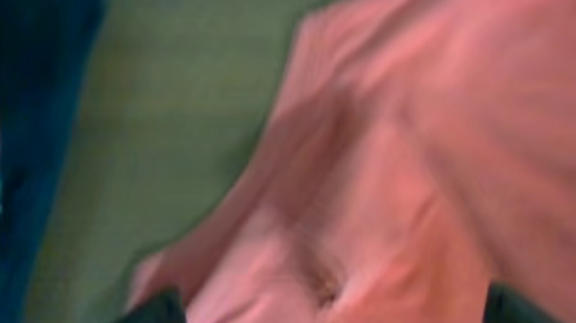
Can you confirm whether the gripper is to the right of the red fabric seen at [520, 141]? no
I need the red fabric seen at [520, 141] at the dark garment seen at [28, 2]. Do I move it left or right in the picture? left
Picture-wise, is the red fabric seen at [520, 141] up or down from the dark garment seen at [28, 2]? down
